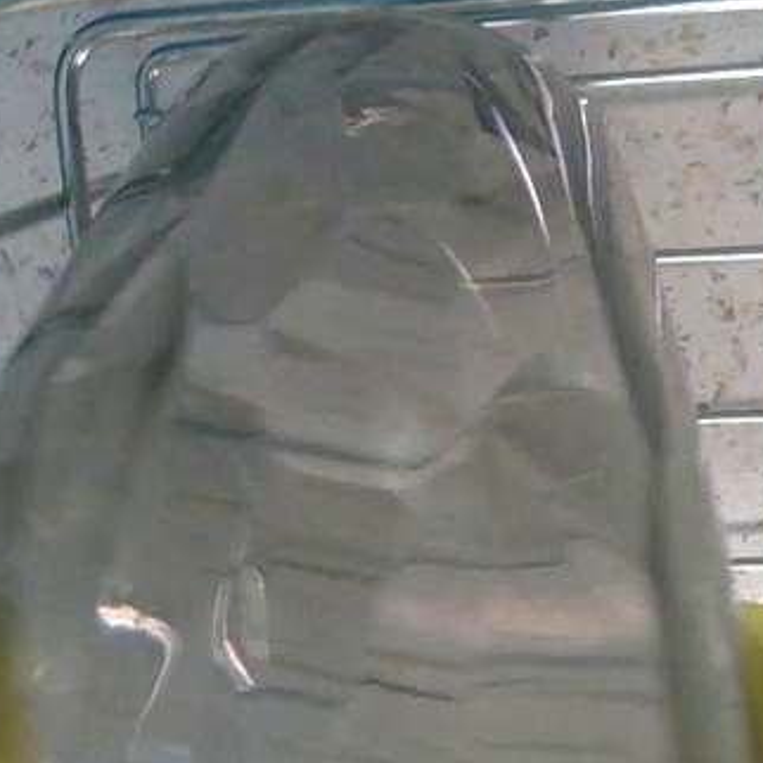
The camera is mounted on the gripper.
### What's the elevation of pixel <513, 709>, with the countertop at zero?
11.4 cm.

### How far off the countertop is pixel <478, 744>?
11.6 cm.

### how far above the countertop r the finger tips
10.4 cm.

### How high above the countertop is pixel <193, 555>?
11.2 cm.

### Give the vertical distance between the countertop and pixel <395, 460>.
10.4 cm.

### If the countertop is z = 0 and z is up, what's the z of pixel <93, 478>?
11.0 cm.

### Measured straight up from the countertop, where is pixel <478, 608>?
11.0 cm.

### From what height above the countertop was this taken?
18.1 cm.

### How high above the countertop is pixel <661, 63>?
0.0 cm.

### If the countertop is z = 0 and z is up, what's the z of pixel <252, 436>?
10.5 cm.

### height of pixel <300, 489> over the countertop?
10.7 cm.

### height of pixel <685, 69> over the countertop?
0.0 cm.

